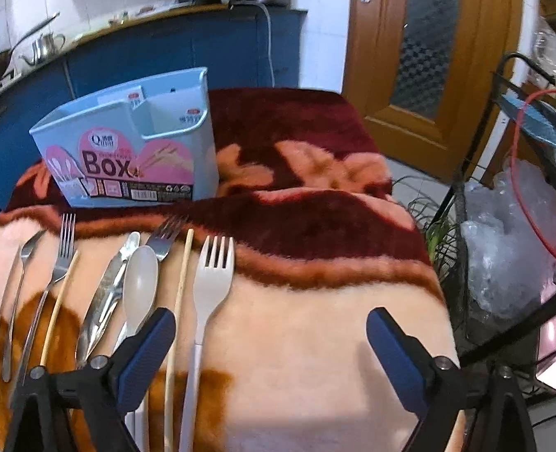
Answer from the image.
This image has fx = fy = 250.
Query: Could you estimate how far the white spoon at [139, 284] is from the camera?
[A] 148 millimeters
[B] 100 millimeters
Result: A
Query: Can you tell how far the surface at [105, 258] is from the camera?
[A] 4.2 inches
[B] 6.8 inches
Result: B
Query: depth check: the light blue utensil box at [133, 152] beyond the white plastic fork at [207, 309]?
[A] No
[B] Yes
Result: B
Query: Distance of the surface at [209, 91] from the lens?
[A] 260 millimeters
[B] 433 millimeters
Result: B
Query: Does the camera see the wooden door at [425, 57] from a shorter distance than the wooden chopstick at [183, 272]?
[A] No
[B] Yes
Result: A
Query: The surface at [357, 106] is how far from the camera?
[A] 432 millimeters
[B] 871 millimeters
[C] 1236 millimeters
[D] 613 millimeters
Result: C
